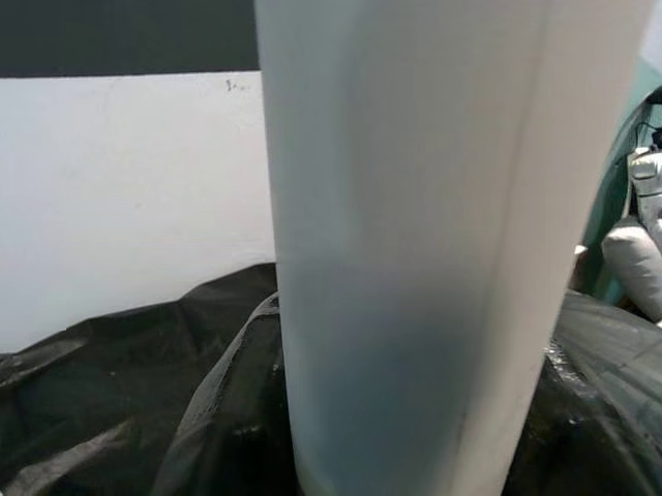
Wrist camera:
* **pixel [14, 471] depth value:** 14.0 in
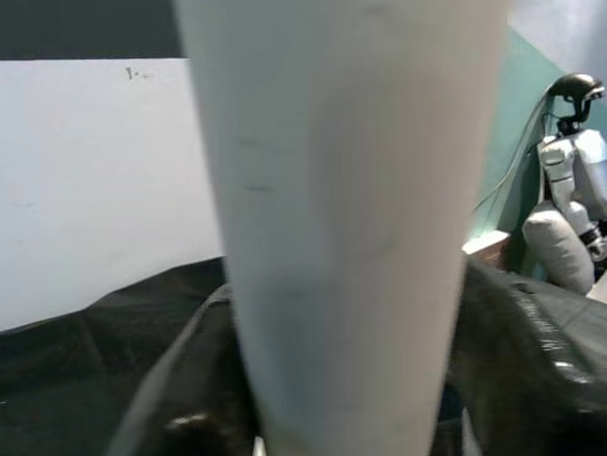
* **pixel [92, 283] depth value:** 21.6 in
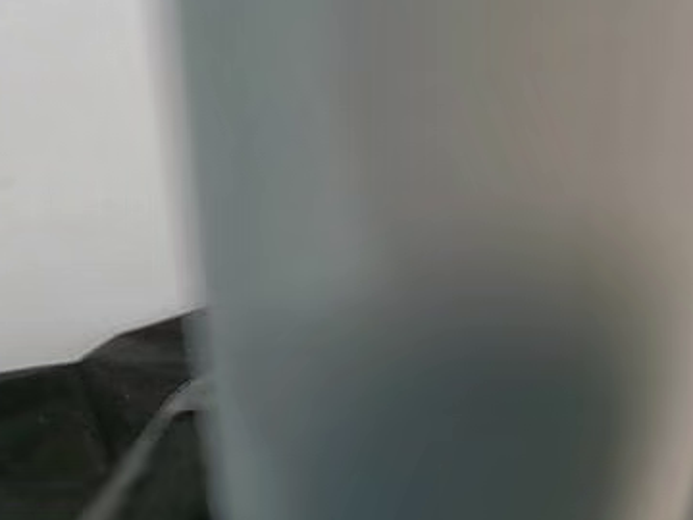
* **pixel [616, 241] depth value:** 2.7 in
